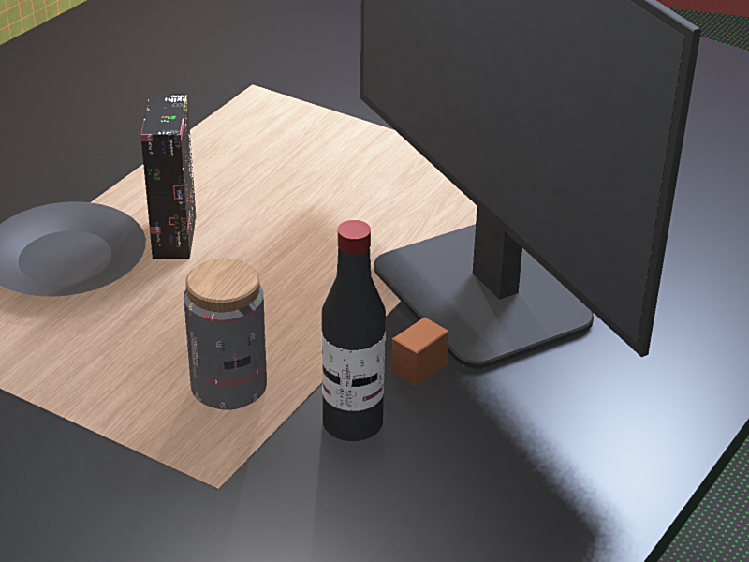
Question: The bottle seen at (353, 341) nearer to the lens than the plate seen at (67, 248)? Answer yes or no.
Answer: Yes

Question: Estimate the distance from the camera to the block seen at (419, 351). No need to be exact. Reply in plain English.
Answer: The distance from the camera to the block seen at (419, 351) is 1.5 metres.

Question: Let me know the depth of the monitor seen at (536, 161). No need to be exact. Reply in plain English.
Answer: The camera's distance to the monitor seen at (536, 161) comes out to 1.4 metres.

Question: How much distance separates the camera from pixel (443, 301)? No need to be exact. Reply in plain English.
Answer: Measured from the camera, pixel (443, 301) is 1.6 metres away.

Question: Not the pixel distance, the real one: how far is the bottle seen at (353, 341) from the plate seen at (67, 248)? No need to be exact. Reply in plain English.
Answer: Measured in 3D, the distance from the bottle seen at (353, 341) to the plate seen at (67, 248) is 0.5 metres.

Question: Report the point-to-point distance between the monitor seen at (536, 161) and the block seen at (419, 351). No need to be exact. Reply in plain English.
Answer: The actual distance between the monitor seen at (536, 161) and the block seen at (419, 351) is close to 0.2 metres.

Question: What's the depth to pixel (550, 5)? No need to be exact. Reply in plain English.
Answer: The camera sees pixel (550, 5) at a depth of 1.3 metres.

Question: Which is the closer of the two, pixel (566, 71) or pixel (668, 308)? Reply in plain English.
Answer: Of the two, pixel (566, 71) and pixel (668, 308), the one nearest the camera is pixel (566, 71).

